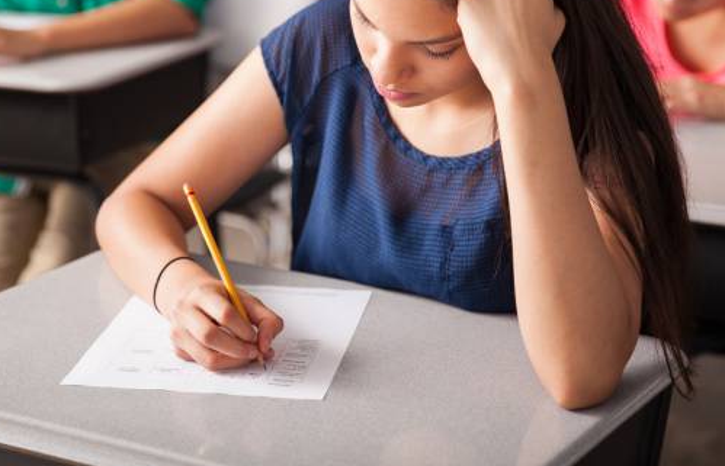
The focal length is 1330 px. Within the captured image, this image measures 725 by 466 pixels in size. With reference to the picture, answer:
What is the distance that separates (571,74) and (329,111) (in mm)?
327

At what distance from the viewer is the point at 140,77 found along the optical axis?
7.67 feet

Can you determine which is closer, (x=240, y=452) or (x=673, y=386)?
(x=240, y=452)

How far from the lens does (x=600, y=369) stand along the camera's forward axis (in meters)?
1.17

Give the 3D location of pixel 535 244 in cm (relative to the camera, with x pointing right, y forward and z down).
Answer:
(16, 121, 1)

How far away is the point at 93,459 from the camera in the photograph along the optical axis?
41.3 inches

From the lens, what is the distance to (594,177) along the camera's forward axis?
4.32ft

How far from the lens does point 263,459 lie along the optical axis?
1.05 metres

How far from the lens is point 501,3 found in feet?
4.00

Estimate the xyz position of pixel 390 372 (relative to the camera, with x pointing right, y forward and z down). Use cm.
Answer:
(2, 121, 13)

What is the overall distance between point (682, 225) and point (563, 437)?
329mm

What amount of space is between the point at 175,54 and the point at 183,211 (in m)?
0.94

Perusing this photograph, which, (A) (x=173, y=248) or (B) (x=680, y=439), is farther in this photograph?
(B) (x=680, y=439)

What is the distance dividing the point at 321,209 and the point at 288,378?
0.38 m

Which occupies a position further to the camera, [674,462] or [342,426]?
[674,462]

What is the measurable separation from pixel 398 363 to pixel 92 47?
1.34 m

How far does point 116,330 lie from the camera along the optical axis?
1.30 m

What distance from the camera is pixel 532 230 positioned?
47.7 inches

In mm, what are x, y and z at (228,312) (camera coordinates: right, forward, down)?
(-121, 1205, 73)

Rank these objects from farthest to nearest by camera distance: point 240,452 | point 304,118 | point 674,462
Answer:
point 674,462, point 304,118, point 240,452

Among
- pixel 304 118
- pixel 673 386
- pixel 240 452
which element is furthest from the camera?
pixel 304 118

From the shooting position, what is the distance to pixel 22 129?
223 centimetres

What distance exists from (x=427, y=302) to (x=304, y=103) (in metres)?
0.30
